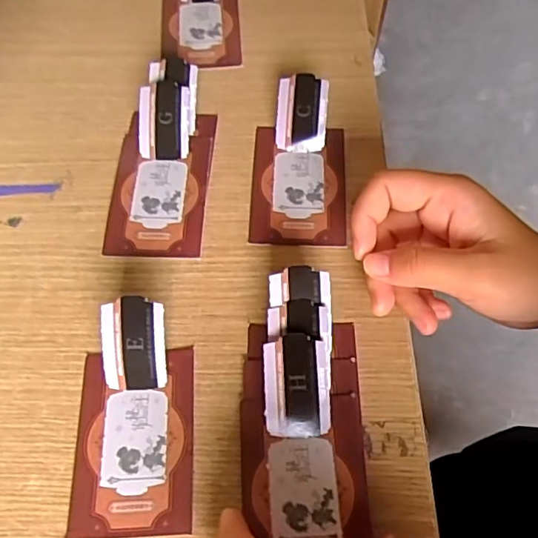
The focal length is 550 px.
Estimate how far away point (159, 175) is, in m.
0.303
